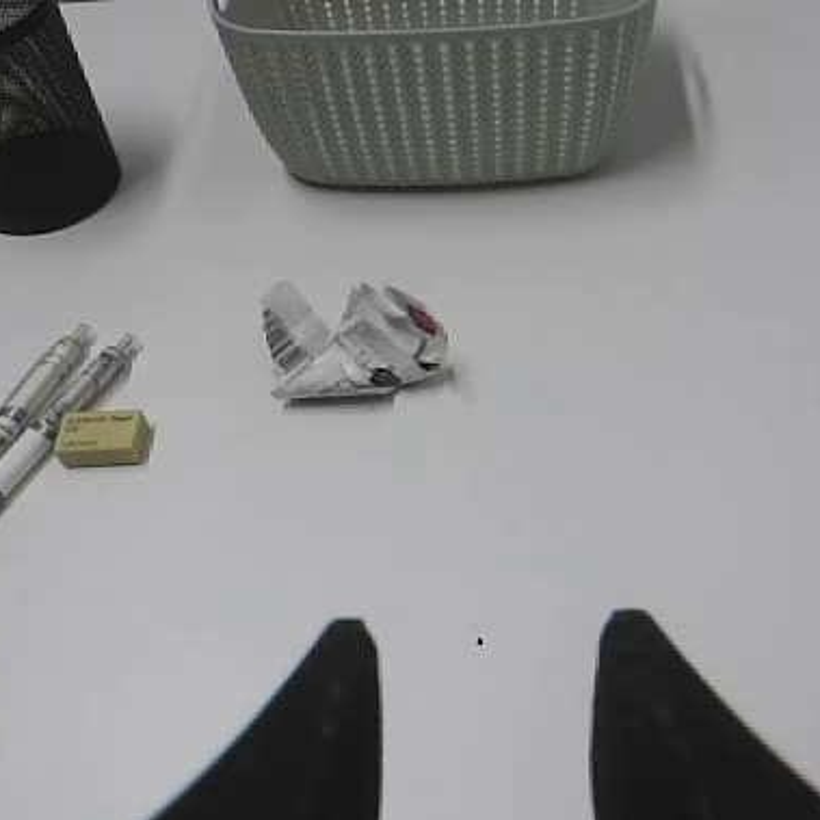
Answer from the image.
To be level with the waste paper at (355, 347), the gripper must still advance 12.6 in.
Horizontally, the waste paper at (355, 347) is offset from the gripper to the left.
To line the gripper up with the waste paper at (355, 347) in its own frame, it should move 1.9 in to the left and 2.3 in down.
